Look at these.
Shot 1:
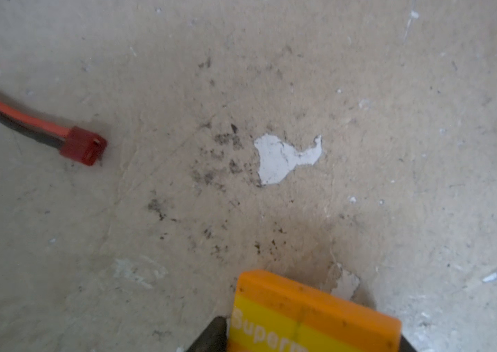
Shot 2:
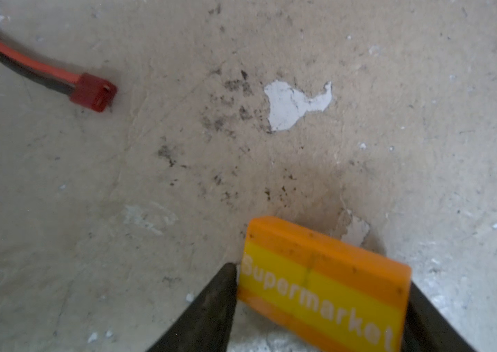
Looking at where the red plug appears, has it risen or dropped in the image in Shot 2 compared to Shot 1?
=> Risen.
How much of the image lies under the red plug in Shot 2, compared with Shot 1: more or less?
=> More.
